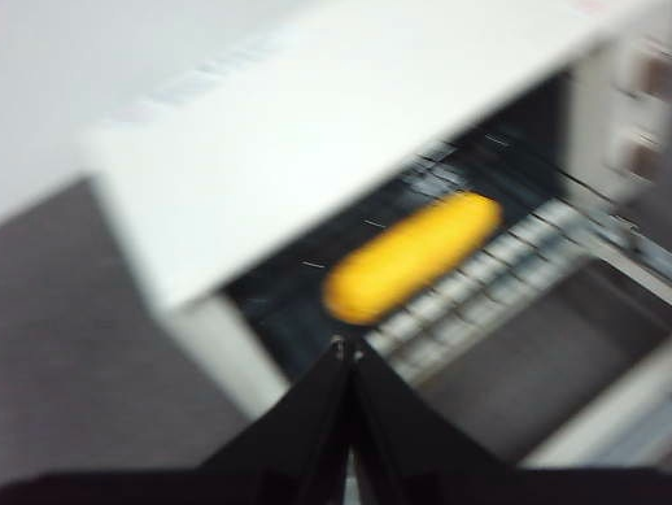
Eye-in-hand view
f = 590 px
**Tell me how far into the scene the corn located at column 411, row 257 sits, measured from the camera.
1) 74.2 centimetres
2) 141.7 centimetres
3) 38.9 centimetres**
3)

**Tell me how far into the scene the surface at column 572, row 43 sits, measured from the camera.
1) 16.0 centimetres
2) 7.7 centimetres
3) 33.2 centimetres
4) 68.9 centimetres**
3)

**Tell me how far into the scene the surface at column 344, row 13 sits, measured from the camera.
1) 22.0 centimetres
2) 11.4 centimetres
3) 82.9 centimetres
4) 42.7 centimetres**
4)

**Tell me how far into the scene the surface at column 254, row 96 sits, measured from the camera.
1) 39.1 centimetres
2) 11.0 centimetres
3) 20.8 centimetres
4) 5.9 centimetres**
1)

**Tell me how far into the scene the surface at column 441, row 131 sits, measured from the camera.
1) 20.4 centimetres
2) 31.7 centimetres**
2)

